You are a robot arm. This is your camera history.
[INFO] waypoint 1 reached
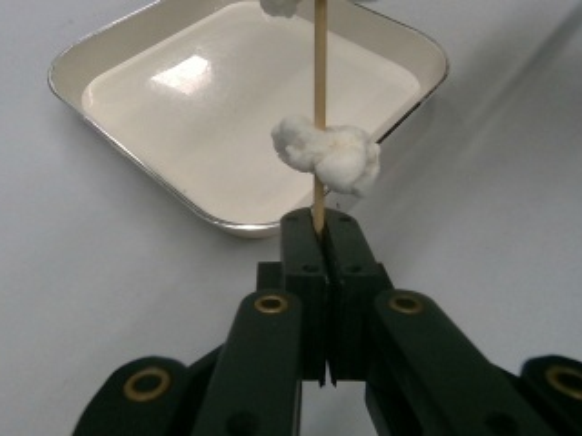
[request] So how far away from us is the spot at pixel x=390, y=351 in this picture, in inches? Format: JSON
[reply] {"value_in": 2.5}
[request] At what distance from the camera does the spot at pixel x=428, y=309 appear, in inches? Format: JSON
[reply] {"value_in": 2.7}
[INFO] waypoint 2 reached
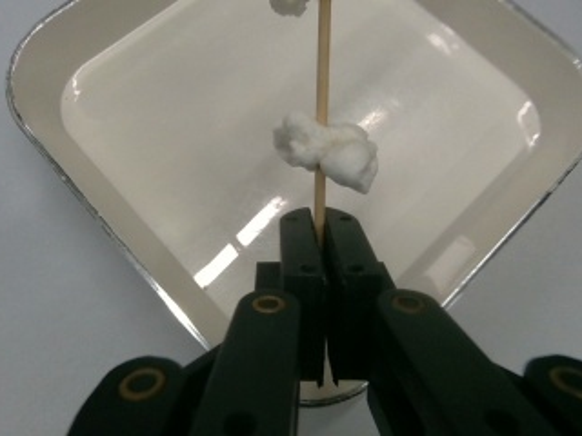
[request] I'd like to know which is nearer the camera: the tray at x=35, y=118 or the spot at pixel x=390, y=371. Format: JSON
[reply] {"value": "spot at pixel x=390, y=371"}
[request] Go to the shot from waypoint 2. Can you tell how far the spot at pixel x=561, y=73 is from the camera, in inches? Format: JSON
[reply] {"value_in": 5.4}
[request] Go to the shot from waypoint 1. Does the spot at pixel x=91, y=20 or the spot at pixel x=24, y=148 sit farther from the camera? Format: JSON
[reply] {"value": "spot at pixel x=91, y=20"}
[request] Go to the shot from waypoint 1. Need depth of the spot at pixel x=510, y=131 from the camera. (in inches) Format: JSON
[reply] {"value_in": 7.6}
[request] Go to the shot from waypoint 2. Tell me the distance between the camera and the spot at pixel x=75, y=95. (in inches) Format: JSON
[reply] {"value_in": 5.3}
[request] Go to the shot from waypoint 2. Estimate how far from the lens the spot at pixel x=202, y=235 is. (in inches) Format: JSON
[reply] {"value_in": 4.9}
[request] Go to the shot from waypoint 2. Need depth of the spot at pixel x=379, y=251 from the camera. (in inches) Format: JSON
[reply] {"value_in": 5.1}
